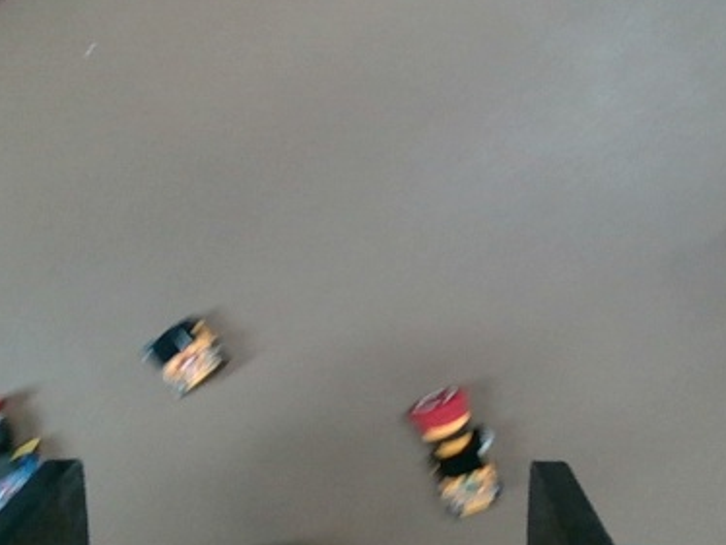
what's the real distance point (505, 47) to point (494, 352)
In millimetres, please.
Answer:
Roughly 203mm.
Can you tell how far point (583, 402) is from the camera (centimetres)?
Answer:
Looks like 49.8cm.
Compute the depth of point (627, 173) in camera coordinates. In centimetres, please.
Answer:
I'd estimate 48.6cm.
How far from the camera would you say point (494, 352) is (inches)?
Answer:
I'd say 19.8in.
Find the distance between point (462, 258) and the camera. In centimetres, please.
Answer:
That's 50.2cm.
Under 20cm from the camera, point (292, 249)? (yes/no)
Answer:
no
